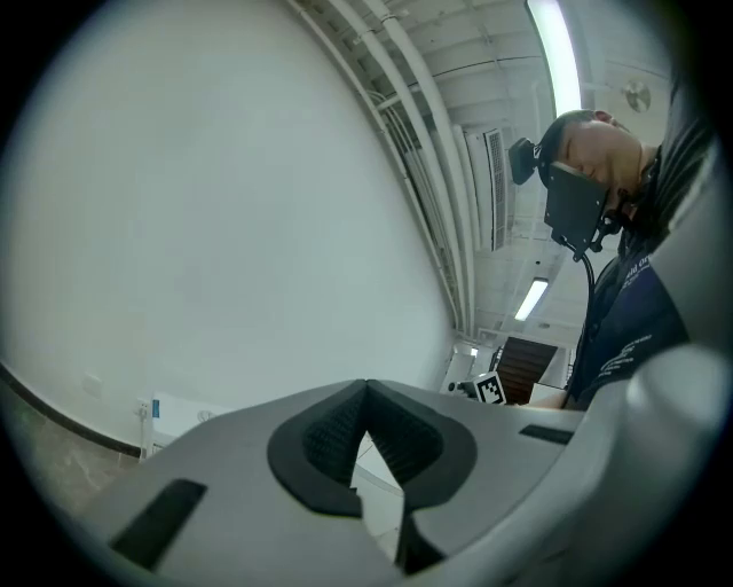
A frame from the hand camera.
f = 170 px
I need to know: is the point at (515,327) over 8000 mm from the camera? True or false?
False
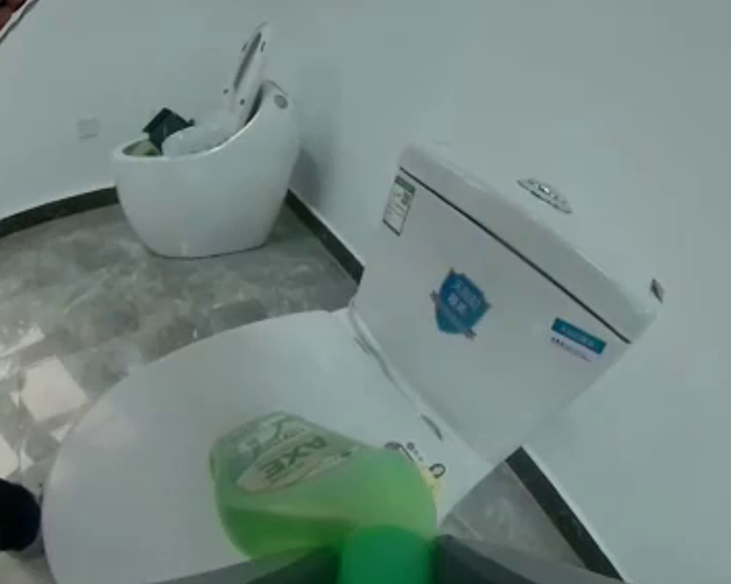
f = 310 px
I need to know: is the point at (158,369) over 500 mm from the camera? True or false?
False
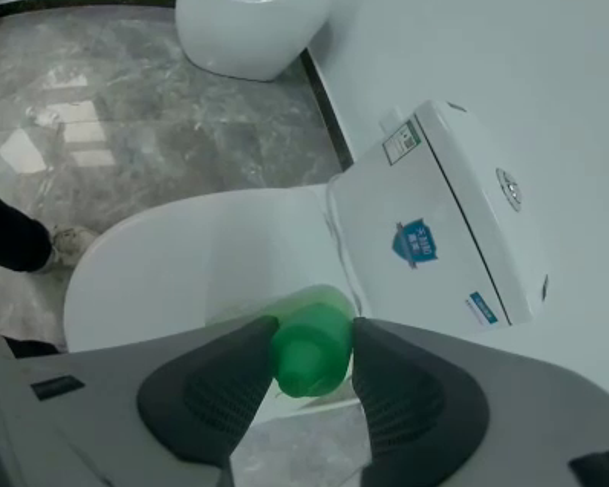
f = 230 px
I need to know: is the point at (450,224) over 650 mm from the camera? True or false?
False
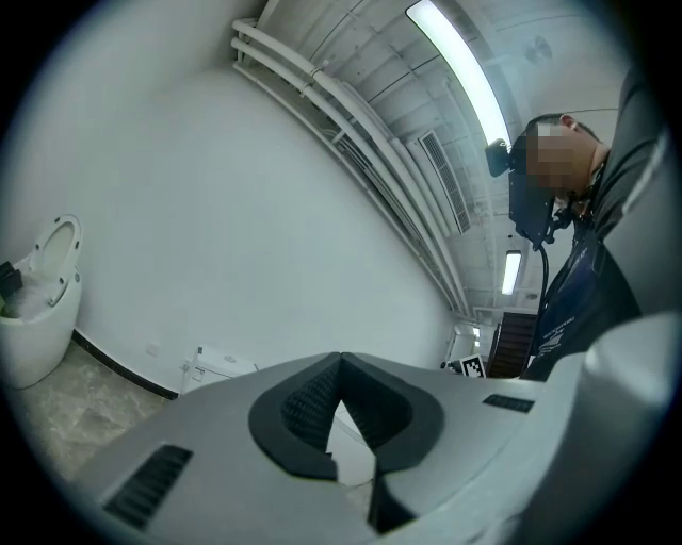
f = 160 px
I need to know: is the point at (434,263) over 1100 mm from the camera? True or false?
True
